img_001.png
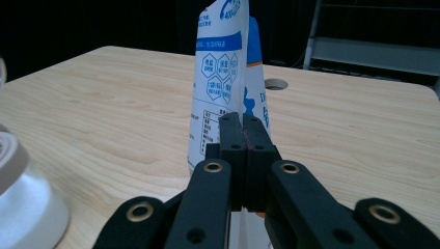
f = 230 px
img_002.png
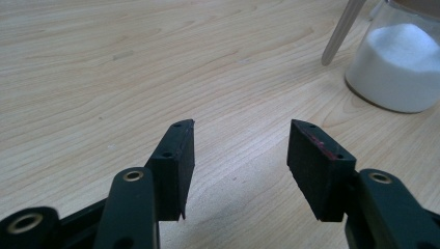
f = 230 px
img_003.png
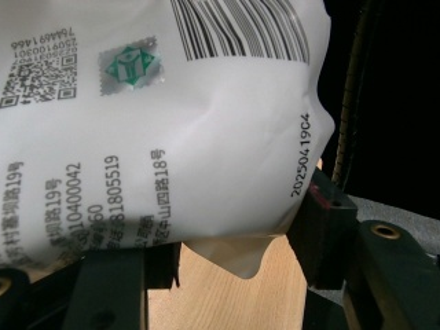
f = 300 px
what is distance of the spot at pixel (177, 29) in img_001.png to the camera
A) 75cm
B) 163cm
B
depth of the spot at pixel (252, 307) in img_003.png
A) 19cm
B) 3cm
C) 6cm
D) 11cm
A
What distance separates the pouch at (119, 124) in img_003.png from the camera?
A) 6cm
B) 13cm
A
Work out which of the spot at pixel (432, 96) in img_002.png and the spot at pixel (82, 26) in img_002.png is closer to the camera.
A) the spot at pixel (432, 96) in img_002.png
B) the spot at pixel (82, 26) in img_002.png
A
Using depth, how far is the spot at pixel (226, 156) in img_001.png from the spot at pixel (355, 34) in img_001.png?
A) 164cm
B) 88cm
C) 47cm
A
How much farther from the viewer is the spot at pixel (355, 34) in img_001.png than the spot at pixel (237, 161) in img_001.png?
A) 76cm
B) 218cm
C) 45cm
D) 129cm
D
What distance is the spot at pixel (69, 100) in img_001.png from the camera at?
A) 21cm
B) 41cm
B
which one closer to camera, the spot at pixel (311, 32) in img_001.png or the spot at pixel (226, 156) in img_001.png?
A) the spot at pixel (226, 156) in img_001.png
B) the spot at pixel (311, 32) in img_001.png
A
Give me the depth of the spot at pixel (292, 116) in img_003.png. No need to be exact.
7cm
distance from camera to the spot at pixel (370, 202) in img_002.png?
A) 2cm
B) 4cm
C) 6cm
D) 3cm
C
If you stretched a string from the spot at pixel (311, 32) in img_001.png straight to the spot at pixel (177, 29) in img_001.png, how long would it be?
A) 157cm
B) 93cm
B
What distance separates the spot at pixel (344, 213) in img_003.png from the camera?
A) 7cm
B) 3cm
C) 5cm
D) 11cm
A
